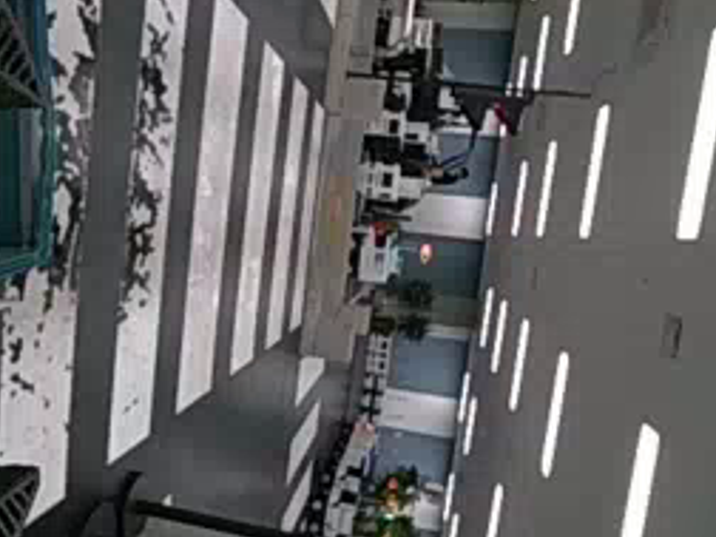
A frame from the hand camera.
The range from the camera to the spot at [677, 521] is 3.5 m.
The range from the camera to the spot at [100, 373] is 2.3 m.
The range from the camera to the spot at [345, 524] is 8.8 m.
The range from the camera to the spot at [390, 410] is 14.9 m.
